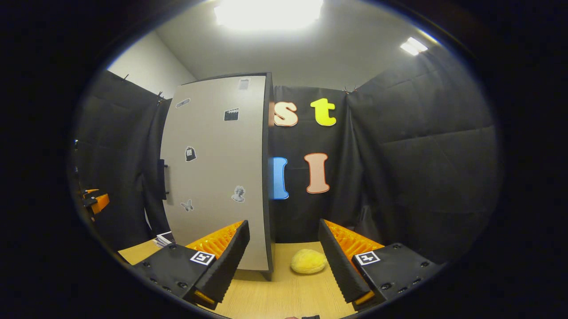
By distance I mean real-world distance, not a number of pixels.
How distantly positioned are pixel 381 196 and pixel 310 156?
0.573 meters

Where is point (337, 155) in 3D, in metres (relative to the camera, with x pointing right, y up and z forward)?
(0.387, 0.064, 0.999)

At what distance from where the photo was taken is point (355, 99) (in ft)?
3.219

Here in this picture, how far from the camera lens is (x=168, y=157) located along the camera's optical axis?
15.55 inches

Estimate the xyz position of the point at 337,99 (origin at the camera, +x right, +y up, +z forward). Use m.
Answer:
(0.465, 0.650, 1.094)

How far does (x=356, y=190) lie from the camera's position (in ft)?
2.914

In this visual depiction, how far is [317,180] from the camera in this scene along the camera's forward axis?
95.6 centimetres

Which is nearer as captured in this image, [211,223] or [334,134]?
[211,223]

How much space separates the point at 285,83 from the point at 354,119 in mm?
746

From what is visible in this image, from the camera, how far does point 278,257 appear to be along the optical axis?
57.8 centimetres

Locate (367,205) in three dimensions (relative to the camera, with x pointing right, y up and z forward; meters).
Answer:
(0.566, -0.336, 0.821)

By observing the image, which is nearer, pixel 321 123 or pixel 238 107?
pixel 238 107

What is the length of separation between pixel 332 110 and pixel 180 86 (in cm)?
109.1

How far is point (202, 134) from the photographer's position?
410 mm

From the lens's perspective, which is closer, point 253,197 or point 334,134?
point 253,197

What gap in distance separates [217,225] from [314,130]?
3.061 feet

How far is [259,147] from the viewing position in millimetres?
417

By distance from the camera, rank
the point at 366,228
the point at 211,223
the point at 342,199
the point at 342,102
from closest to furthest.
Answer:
the point at 211,223 < the point at 366,228 < the point at 342,199 < the point at 342,102

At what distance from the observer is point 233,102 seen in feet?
1.389

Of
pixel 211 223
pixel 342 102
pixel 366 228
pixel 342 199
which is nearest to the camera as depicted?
pixel 211 223

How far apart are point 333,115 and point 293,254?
1.141 metres

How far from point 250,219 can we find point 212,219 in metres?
0.134

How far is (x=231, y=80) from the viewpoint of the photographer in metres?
0.432
